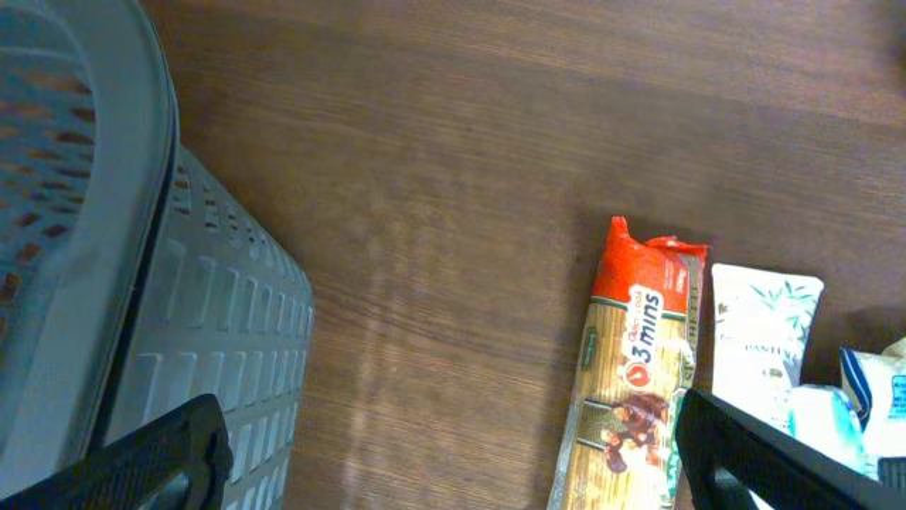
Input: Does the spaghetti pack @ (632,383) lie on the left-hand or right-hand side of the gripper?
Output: right
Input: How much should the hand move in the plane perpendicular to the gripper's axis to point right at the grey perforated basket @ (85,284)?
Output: left: 2.8in and up: 1.1in
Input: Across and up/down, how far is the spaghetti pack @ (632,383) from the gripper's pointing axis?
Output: right: 4.9in and down: 5.9in
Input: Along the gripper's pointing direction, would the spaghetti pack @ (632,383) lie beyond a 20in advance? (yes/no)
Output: no
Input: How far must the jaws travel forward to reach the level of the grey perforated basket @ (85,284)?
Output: roughly 0.2in
